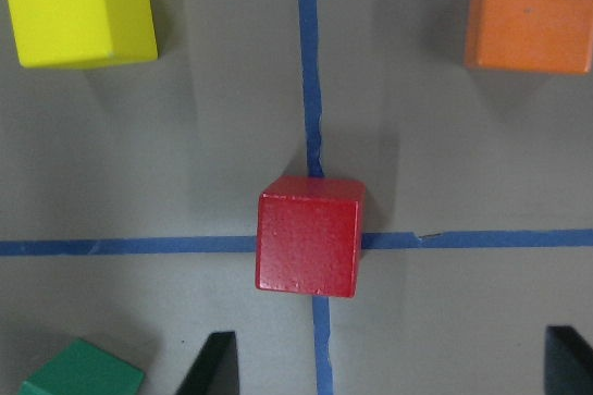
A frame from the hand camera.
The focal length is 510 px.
When packing items in order from the camera's right side to its left side, would the gripper be packed after the green cube @ [83, 383]?
A) no B) yes
-> A
If a cloth is pulled across the picture starting from the right edge, which gets covered first: the yellow cube @ [81, 13] or the red block @ [310, 217]?
A) the yellow cube B) the red block
-> B
To carry something from the red block @ [310, 217] over to the yellow cube @ [81, 13], which direction in the camera image does the arm travel, right or left?
A) left B) right
-> A
Compared with the green cube @ [83, 383], does the yellow cube @ [81, 13] have more room between it and the photo's top edge?
A) yes B) no
-> B
